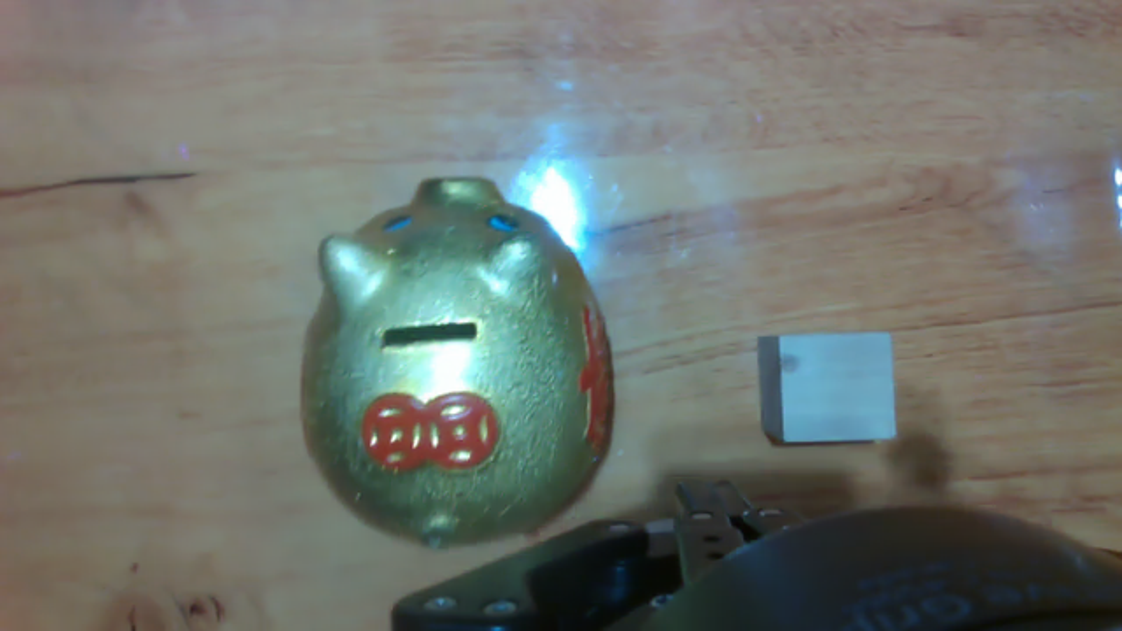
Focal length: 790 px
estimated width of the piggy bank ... 12.6 centimeters
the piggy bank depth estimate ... 29.5 centimeters
